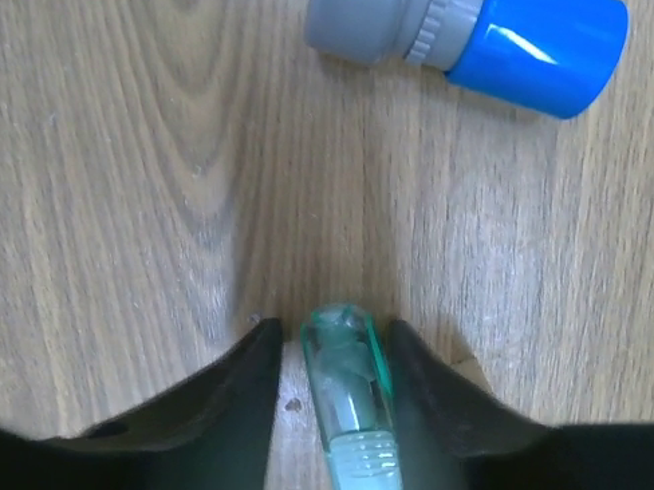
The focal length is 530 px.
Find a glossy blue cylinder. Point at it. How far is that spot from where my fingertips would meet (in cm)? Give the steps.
Where the fingertips would meet: at (334, 331), depth: about 14.9 cm
Glossy blue cylinder: at (543, 51), depth: about 10.7 cm
Forward = object depth - fingertip depth = 10.7 - 14.9 = -4.2 cm
Right of the fingertips: about 4.4 cm
Down from the fingertips: about -6.2 cm
Total distance = sqrt(forward^2 + right^2 + down^2) = sqrt((-4.2)^2 + 4.4^2 + (-6.2)^2) = 8.7 cm
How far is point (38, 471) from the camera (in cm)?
4.0
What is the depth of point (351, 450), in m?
0.138
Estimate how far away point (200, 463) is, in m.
0.069
